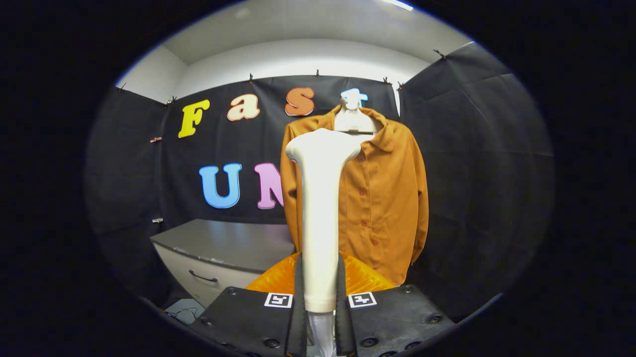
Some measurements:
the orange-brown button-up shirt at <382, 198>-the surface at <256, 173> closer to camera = the orange-brown button-up shirt at <382, 198>
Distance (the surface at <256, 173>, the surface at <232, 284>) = 78.7 cm
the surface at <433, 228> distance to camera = 73.6 cm
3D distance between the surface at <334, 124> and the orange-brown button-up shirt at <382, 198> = 28.9 cm
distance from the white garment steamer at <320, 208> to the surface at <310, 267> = 5.5 cm
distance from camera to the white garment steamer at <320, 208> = 13.0 cm
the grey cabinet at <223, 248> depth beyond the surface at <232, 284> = 8.5 cm
